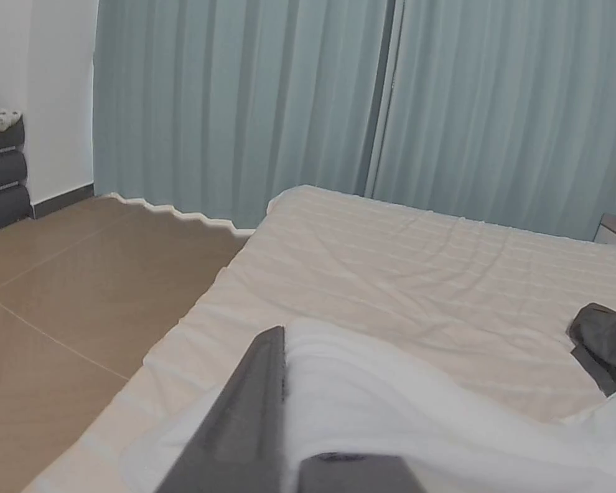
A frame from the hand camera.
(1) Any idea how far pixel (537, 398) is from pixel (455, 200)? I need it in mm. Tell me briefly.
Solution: The 3D distance between pixel (537, 398) and pixel (455, 200) comes to 1133 millimeters.
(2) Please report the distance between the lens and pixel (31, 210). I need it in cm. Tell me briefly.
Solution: Measured from the camera, pixel (31, 210) is 134.5 centimeters away.
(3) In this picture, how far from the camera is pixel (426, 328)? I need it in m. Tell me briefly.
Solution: From the lens, pixel (426, 328) is about 0.602 meters away.
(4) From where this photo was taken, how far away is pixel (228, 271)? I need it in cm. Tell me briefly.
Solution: Pixel (228, 271) sits 68.9 centimeters from the camera.
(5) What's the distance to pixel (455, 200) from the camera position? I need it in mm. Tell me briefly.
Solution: The range from the camera to pixel (455, 200) is 1442 millimeters.
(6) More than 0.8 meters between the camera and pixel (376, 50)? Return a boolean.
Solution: True
